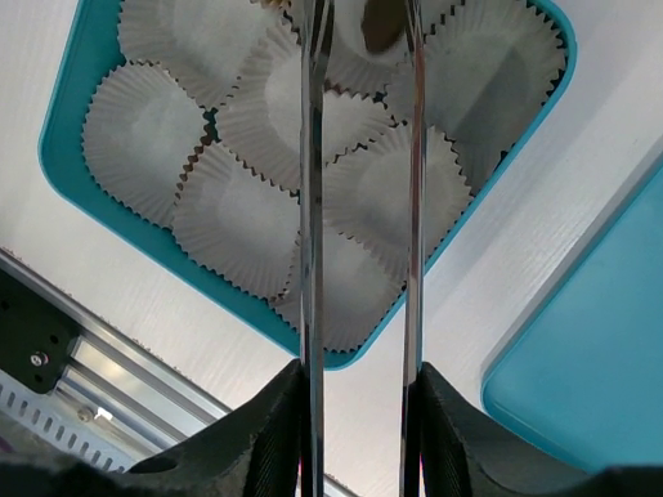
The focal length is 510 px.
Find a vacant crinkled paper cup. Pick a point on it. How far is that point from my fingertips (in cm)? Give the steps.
Where the fingertips would meet: pixel (360, 369), depth ≈ 14.9 cm
Vacant crinkled paper cup: pixel (143, 128), depth ≈ 27.5 cm
Forward = object depth - fingertip depth = 27.5 - 14.9 = 12.6 cm
Right of the fingertips ≈ -12.2 cm
Down from the fingertips ≈ -11.7 cm
Total distance = √(forward² + right² + down²) = √(12.6² + (-12.2)² + (-11.7)²) = 21.1 cm
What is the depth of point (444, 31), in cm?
21.4
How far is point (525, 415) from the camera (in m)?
0.30
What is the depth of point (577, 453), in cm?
29.9
